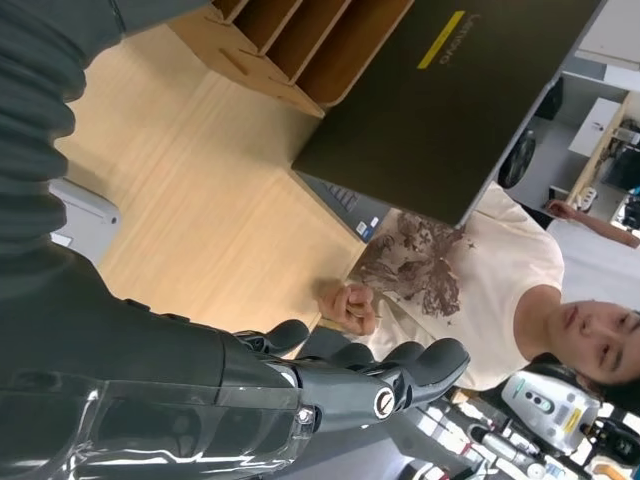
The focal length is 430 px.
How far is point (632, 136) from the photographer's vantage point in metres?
2.501

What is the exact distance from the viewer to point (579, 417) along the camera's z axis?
175.6 cm

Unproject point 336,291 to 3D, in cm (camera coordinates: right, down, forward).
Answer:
(2.8, 8.2, 68.9)

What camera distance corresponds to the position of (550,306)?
0.797 metres

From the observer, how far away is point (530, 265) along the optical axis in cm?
85.0

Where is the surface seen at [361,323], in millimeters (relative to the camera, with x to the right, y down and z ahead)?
(64, 127, 652)

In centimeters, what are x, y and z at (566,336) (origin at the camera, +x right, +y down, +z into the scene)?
(43.8, 17.2, 72.4)

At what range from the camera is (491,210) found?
3.008 feet

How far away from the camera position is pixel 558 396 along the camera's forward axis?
1.781m

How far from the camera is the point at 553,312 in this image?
2.528 ft

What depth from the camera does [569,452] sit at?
178.5cm

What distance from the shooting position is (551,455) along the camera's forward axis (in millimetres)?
1845
